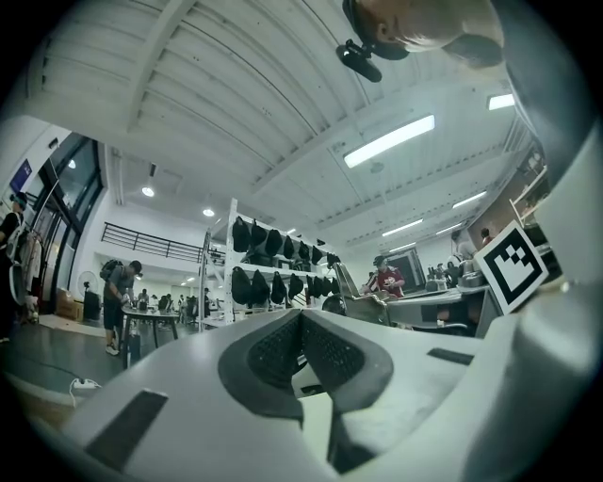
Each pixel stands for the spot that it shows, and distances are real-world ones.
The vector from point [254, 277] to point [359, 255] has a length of 4.99 meters.
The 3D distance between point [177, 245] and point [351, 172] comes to 7.20 meters.
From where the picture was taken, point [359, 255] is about 5.27 meters away.
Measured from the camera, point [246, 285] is 0.89 meters away.
